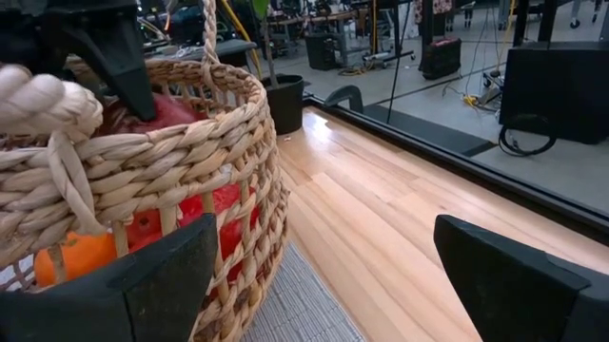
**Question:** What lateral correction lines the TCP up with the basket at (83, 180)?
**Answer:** It comes to 89 mm left.

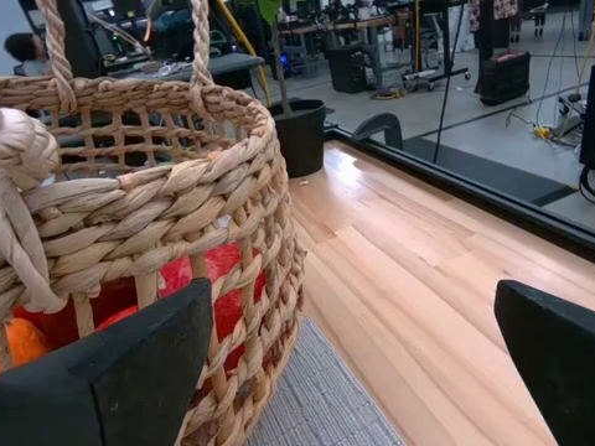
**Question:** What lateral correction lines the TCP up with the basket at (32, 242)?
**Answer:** It comes to 89 mm left.

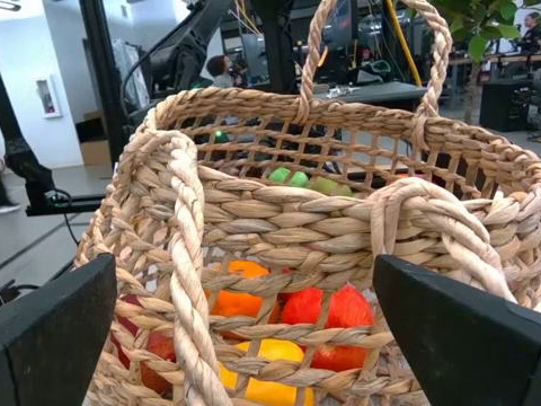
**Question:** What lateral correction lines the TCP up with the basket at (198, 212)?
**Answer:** It comes to 17 mm left.

